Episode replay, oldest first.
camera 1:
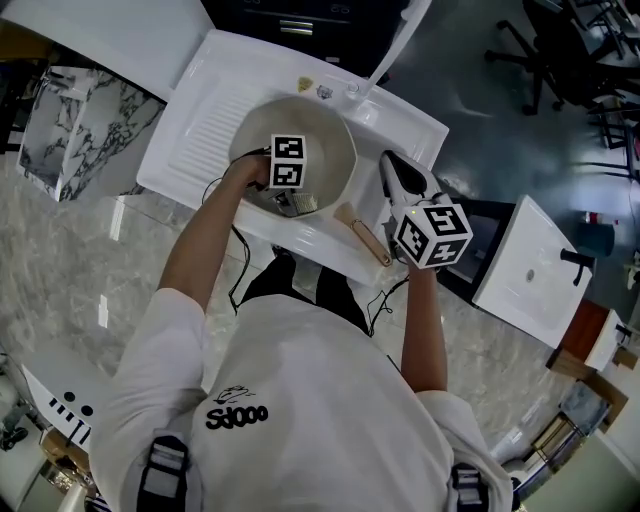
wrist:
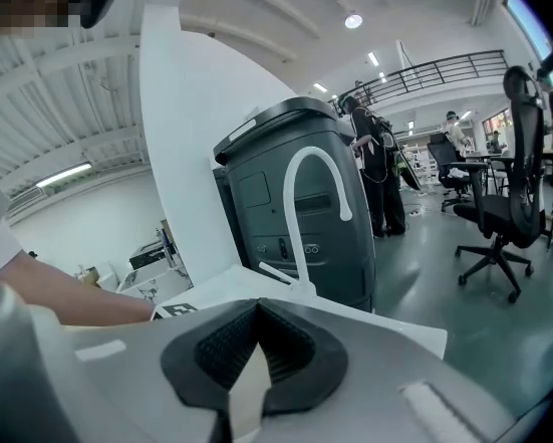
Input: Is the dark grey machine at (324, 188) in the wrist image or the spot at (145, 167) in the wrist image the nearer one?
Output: the dark grey machine at (324, 188) in the wrist image
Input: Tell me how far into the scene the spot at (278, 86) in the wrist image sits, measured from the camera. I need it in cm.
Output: roughly 213.3 centimeters
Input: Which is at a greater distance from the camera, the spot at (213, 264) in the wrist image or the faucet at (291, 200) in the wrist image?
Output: the spot at (213, 264) in the wrist image
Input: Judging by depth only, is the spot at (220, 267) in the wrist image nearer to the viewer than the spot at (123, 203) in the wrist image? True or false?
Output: true
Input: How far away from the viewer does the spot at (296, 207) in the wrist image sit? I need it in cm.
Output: roughly 52.0 centimeters
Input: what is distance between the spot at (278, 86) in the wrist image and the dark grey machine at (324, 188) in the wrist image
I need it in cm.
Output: roughly 277.7 centimeters
